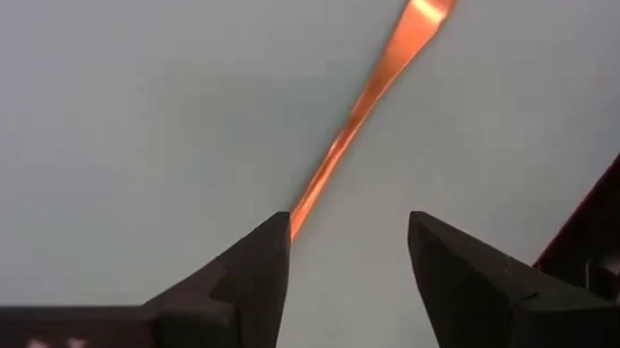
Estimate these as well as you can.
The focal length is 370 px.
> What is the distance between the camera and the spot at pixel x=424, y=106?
0.134 m
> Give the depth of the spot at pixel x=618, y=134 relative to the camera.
0.127 m
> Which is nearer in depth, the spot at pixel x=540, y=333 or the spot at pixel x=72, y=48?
The spot at pixel x=540, y=333
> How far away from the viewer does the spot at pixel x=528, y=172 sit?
0.137 m
